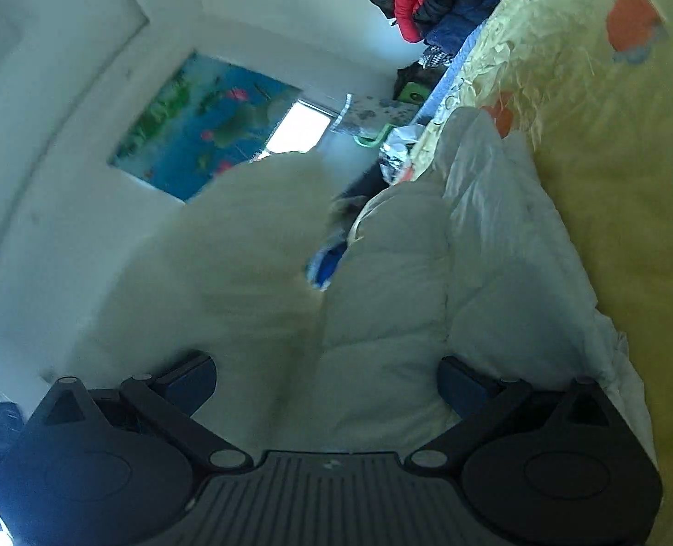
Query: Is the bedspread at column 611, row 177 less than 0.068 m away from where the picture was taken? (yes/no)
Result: No
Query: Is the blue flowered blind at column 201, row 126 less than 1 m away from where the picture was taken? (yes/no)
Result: No
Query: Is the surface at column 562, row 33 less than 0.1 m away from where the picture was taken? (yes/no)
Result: No
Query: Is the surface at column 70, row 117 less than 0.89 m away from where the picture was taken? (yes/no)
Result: No
